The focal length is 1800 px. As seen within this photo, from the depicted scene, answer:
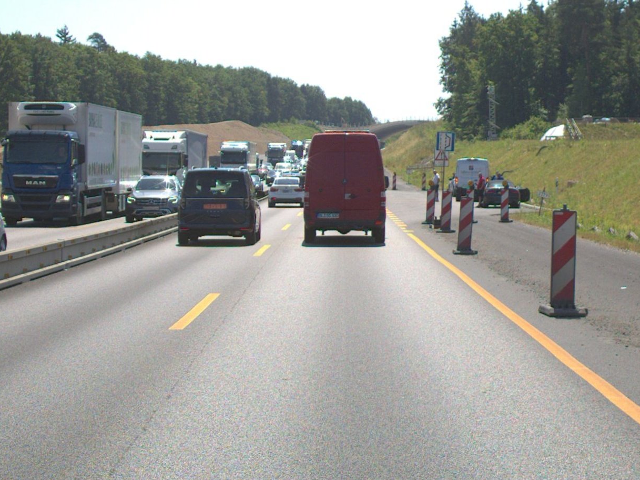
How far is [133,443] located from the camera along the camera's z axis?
1072cm

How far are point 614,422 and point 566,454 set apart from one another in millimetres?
1384

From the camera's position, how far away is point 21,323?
19.3 meters

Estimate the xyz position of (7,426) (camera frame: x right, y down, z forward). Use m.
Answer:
(-1.97, 1.16, 11.40)

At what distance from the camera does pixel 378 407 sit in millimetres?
12304

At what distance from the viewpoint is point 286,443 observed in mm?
10634

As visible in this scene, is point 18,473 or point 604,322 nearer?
point 18,473

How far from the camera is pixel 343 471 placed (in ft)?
31.7

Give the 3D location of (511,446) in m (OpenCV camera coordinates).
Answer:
(1.12, 1.19, 10.49)

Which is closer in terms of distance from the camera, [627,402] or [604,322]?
[627,402]

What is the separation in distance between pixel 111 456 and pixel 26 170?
48.5m

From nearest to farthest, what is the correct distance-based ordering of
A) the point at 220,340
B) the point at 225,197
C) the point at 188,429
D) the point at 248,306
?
the point at 188,429, the point at 220,340, the point at 248,306, the point at 225,197

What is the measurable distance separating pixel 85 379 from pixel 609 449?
4.95m

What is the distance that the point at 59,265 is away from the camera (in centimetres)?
2855

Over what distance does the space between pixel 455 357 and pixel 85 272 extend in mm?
14989

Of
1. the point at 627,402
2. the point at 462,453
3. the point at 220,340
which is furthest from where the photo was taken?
the point at 220,340

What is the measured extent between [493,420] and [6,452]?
326 cm

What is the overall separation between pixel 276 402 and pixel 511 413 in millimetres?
1682

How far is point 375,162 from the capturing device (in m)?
41.7

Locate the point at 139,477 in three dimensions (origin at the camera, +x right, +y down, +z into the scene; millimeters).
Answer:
(-942, 1232, 9445)

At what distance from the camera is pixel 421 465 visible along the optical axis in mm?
9823

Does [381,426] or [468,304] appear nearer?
[381,426]

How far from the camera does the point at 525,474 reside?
31.3 ft
